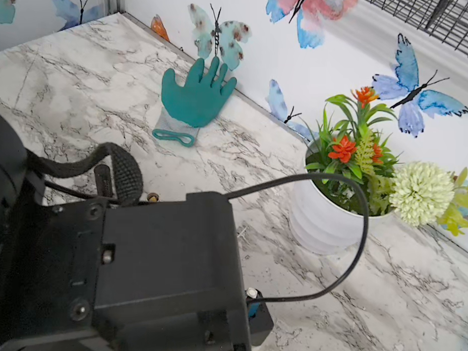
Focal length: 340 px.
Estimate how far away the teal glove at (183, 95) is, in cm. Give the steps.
True size ~ 11.3 cm
Edges: (162, 81), (215, 117)
Apparent size = sqrt((215 - 162)**2 + (117 - 81)**2) = 64 px
Depth = focal length * true size / apparent size = 340 * 11.3 / 64 = 60.0 cm
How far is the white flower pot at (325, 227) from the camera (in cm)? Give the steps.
True size ~ 8.8 cm
Edges: (291, 202), (351, 244)
Apparent size = sqrt((351 - 291)**2 + (244 - 202)**2) = 73 px
Depth = focal length * true size / apparent size = 340 * 8.8 / 73 = 41.0 cm
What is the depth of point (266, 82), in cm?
63.9
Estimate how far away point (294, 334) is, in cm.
40.3
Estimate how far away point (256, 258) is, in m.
0.452
